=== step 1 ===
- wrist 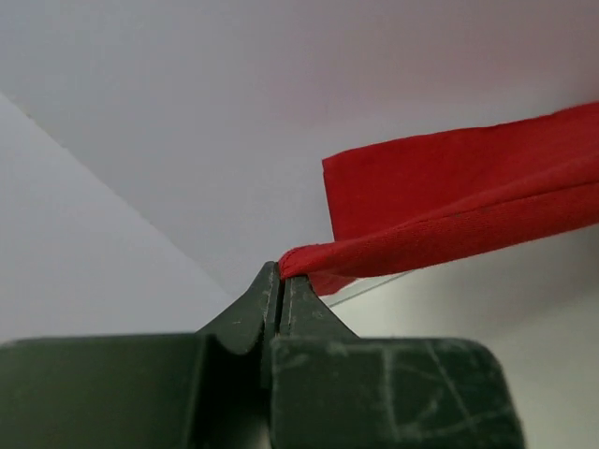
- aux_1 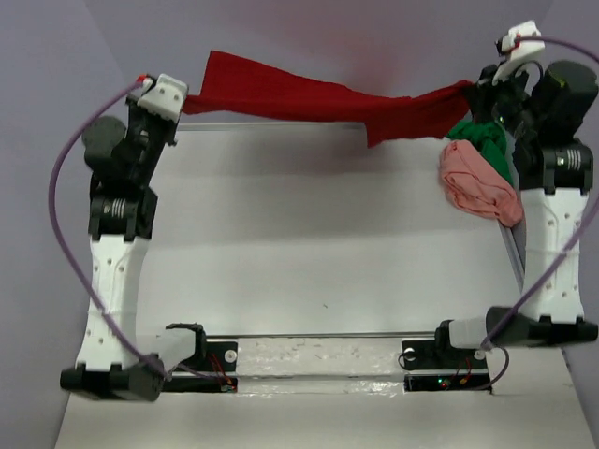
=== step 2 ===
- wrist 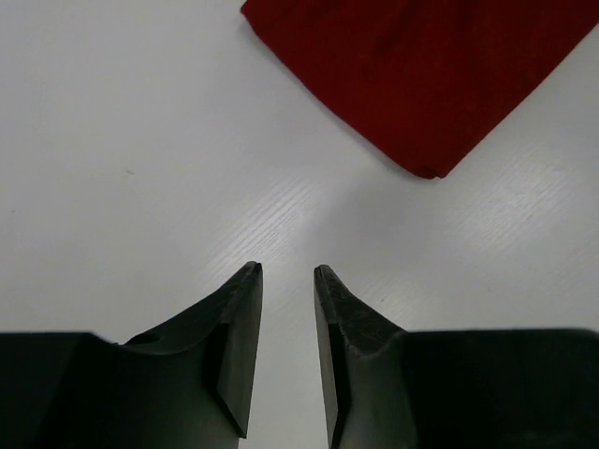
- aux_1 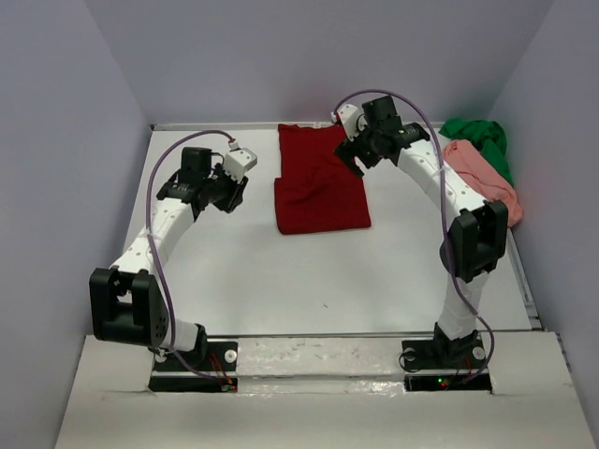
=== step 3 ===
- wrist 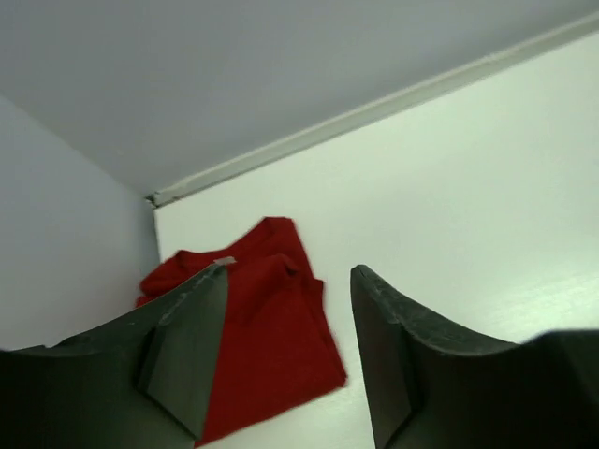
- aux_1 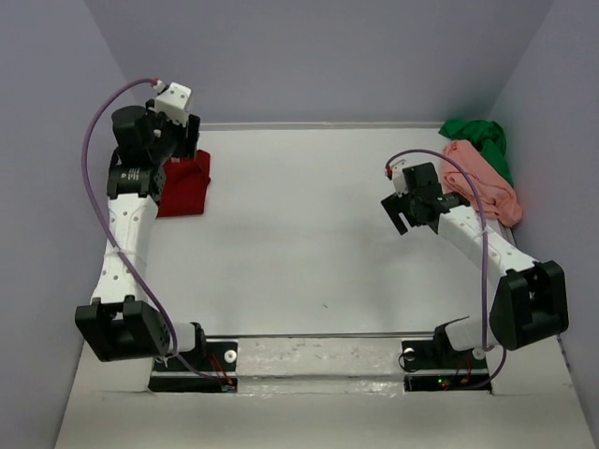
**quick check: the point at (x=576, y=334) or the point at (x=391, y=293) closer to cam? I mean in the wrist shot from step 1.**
the point at (x=576, y=334)

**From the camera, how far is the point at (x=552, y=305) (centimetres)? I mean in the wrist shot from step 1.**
around 54.4 centimetres

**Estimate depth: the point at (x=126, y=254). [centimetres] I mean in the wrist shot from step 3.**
around 54.2 centimetres

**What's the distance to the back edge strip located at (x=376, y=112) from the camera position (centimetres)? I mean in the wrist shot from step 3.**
around 57.8 centimetres

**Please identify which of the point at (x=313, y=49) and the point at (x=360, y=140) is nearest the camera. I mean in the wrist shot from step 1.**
the point at (x=313, y=49)

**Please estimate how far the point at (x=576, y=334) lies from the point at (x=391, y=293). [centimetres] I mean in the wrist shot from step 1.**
around 28.8 centimetres

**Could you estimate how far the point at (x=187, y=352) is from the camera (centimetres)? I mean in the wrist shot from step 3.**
around 9.9 centimetres

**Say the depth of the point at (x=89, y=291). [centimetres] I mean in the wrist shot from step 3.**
around 44.3 centimetres

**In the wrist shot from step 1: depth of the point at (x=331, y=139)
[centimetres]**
around 54.9 centimetres

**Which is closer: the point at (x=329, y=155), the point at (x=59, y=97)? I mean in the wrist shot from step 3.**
the point at (x=59, y=97)

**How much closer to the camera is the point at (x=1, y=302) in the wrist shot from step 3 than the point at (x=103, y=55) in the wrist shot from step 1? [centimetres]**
10.7 centimetres

